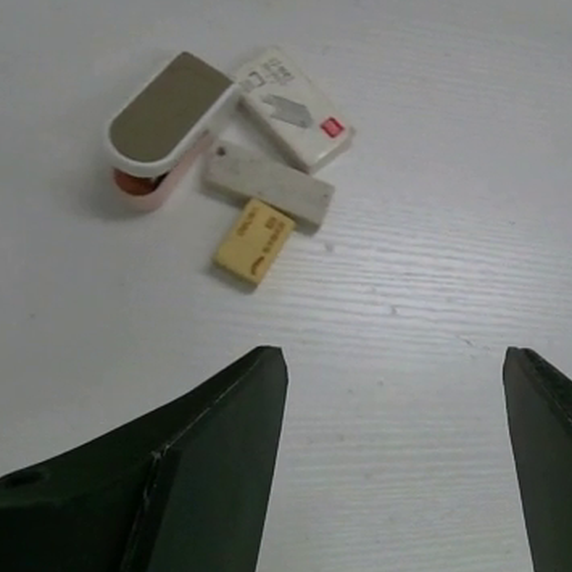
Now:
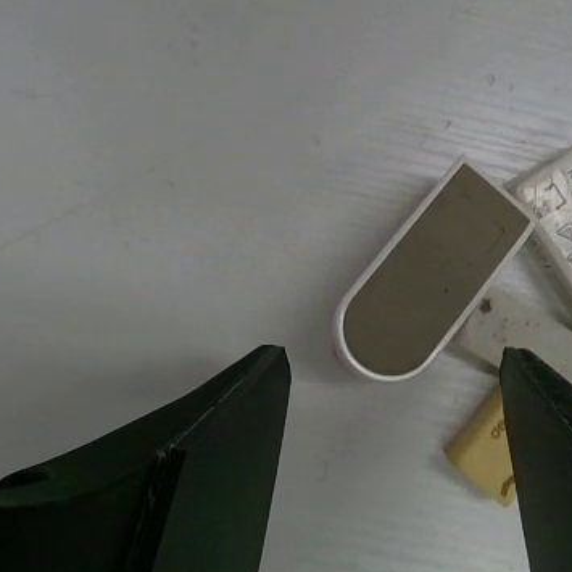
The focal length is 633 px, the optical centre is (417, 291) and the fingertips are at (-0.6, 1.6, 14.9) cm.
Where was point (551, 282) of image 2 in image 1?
[264, 136]
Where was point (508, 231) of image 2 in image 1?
[219, 85]
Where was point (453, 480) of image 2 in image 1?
[218, 281]
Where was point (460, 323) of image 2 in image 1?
[194, 132]
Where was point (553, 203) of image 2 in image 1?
[255, 83]
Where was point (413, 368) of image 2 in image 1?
[164, 155]
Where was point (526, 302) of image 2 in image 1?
[249, 149]
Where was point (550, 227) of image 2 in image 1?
[256, 98]
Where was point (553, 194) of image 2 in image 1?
[255, 77]
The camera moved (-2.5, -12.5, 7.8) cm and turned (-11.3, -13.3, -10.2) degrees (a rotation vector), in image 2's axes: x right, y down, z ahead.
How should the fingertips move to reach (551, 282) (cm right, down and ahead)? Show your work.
Same point in image 1: (264, 136)
Lens distortion: small
Corrected for the turn = (264, 136) rotated by (11.3, 13.3, 10.2) degrees = (450, -12)
Disparity in y = -12 - 282 = -294 px
Pixels from centre = -12 - 291 = -303 px
Depth = (focal length · move down - pixels from centre · move ahead) / disparity = (633 · (-12.5) - (-303) · 7.8) / (-294) = (-7912.5 - (-2363.4)) / (-294) = -5549.1 / (-294) = 18.9 cm
Right of the camera = (x - centre x) · depth / focal length = (551 - 417) · 18.9 / 633 = 4.0 cm
Down from the camera = (y - centre y) · depth / focal length = (282 - 291) · 18.9 / 633 = -0.3 cm
From the fingertips = (right, down, depth) - fingertips = (4.0, -0.3, 18.9) - (-0.6, 1.6, 14.9) = (4.6, -1.9, 4.0) cm
Would closing now pinch that exact spot? no
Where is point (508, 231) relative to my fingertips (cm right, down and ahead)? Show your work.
Same point in image 1: (219, 85)
Lens distortion: small
Corrected for the turn = (219, 85) rotated by (11.3, 13.3, 10.2) degrees = (413, -74)
Disparity in y = -74 - 231 = -305 px
Pixels from centre = -74 - 291 = -365 px
Depth = (focal length · move down - pixels from centre · move ahead) / disparity = (633 · (-12.5) - (-365) · 7.8) / (-305) = (-7912.5 - (-2847)) / (-305) = -5065.5 / (-305) = 16.6 cm
Right of the camera = (x - centre x) · depth / focal length = (508 - 417) · 16.6 / 633 = 2.4 cm
Down from the camera = (y - centre y) · depth / focal length = (231 - 291) · 16.6 / 633 = -1.6 cm
From the fingertips = (right, down, depth) - fingertips = (2.4, -1.6, 16.6) - (-0.6, 1.6, 14.9) = (3.0, -3.2, 1.7) cm
Would closing now pinch that exact spot? no
